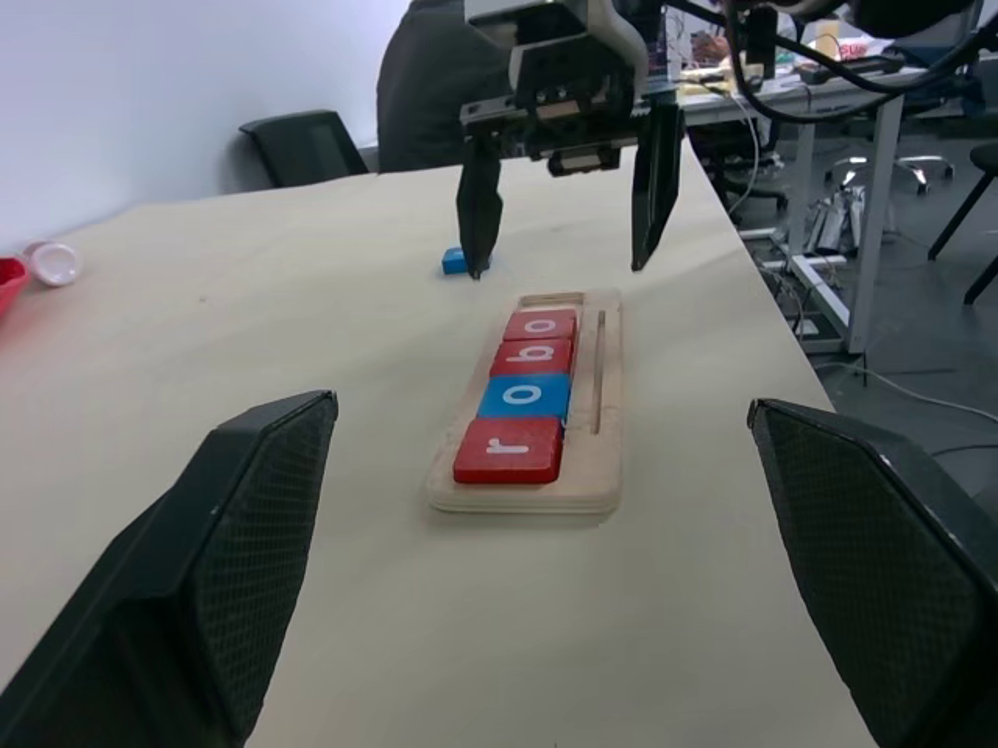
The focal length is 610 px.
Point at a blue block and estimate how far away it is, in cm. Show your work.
Location: (532, 396)
Endpoints: (483, 393), (567, 398)
Size in pixels = √((567 − 483)² + (398 − 393)²) = 84 px
Real size ≈ 3.2 cm
Depth = focal length × real size / size in pixels = 610 × 3.2 / 84 = 23.2 cm
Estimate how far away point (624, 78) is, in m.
0.25
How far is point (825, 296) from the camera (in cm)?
161.0
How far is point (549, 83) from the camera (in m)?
0.25
